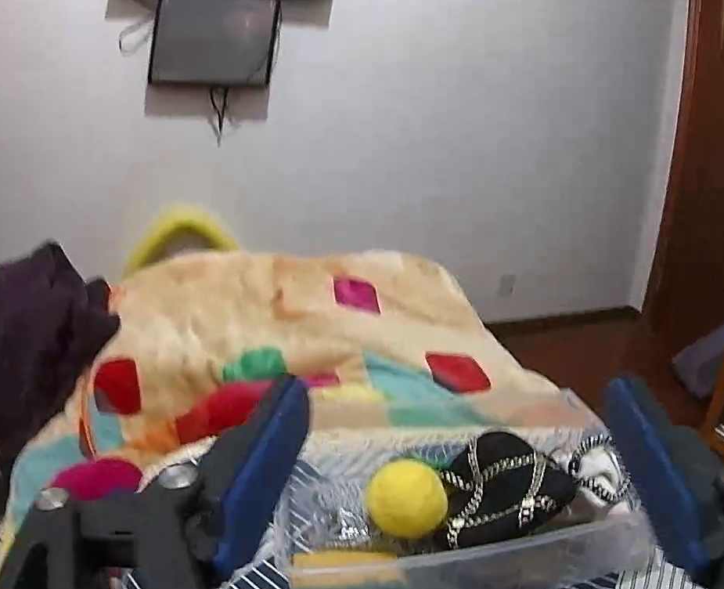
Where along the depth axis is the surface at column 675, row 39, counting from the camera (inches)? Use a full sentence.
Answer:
The distance from the camera to the surface at column 675, row 39 is 68.5 in.
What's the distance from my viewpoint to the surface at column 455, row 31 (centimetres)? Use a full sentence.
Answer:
The estimated depth of the surface at column 455, row 31 from the camera is 152.0 cm.
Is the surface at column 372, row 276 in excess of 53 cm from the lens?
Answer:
yes
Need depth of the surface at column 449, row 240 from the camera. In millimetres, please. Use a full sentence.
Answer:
Seen from the camera, the surface at column 449, row 240 lies at a depth of 1832 mm.
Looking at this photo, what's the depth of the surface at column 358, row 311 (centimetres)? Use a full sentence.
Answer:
The surface at column 358, row 311 appears at a camera distance of 83.2 cm.
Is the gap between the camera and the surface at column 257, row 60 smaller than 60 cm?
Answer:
no
